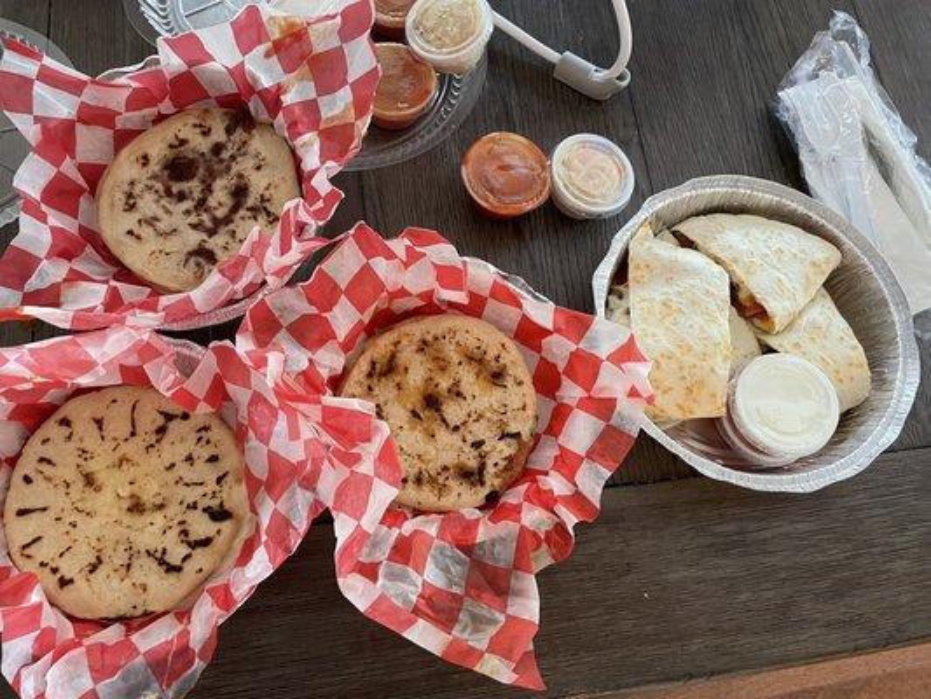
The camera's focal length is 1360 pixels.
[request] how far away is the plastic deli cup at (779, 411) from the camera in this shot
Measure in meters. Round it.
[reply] Approximately 0.81 meters.
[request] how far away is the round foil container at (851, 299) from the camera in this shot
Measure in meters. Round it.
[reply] Approximately 0.86 meters.
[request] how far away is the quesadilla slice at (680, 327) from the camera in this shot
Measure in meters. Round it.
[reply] Approximately 0.80 meters.
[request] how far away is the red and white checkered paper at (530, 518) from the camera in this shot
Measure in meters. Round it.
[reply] Approximately 0.75 meters.
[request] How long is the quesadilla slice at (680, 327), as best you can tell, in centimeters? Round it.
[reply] I'd say 11 centimeters.
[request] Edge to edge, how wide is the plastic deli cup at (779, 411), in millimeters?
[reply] I'd put it at 64 millimeters.
